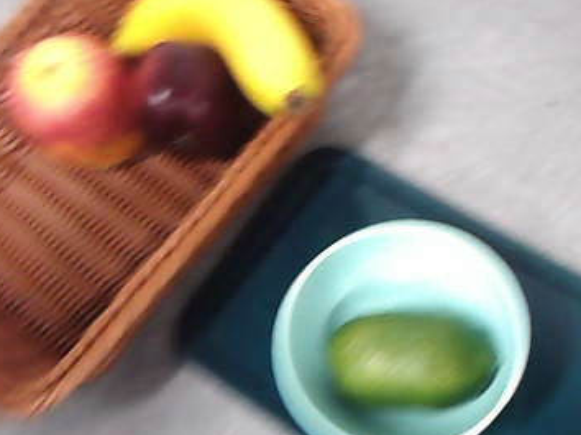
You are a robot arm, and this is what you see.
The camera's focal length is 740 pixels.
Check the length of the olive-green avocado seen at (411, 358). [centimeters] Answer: 8.4 centimetres
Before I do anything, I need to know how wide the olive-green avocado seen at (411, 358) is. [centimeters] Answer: 4.6 centimetres
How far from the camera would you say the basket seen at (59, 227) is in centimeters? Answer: 45.2 centimetres
